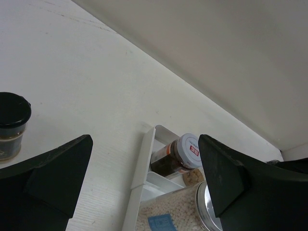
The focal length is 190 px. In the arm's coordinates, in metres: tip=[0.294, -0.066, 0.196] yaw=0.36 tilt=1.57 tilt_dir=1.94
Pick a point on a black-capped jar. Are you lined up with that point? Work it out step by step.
Black-capped jar: pixel (12, 124)
Spot straight below the gripper: (71, 197)
Gap right in the picture ≈ -0.095 m
Gap up in the picture ≈ 0.024 m
Picture right, in the arm's axes = (cos(yaw), sin(yaw)) = (cos(0.36), sin(0.36)) = (0.936, 0.352)
Picture up, in the arm's axes = (-sin(yaw), cos(yaw)) = (-0.352, 0.936)
Move = gap right × picture right + gap up × picture up = -0.095 × (0.936, 0.352) + 0.024 × (-0.352, 0.936) = (-0.097, -0.011) m
Target = tip + move = (0.294, -0.066) + (-0.097, -0.011) = (0.197, -0.077) m
Length of the move = √((-0.097)² + (-0.011)²) = 0.098 m
Lined up (within 0.02 m)? 0.098 ≥ 0.02, so no
